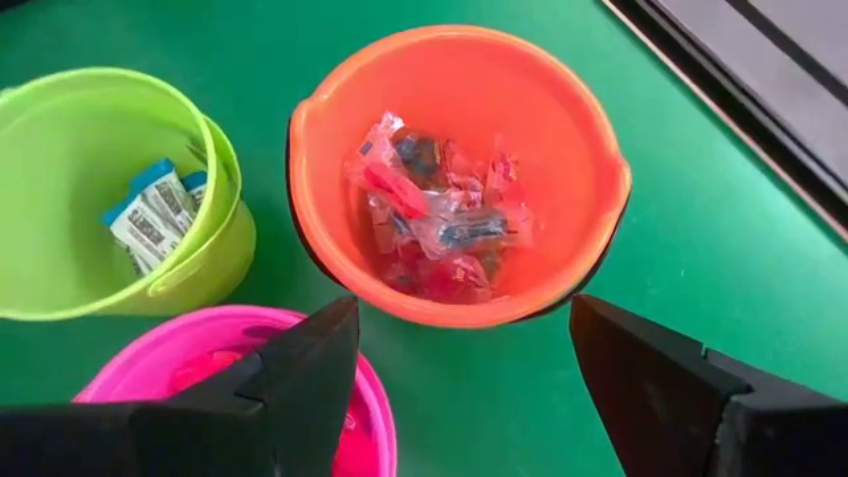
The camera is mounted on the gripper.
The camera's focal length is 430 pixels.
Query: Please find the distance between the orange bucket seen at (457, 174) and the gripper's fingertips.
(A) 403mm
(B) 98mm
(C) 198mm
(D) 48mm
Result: C
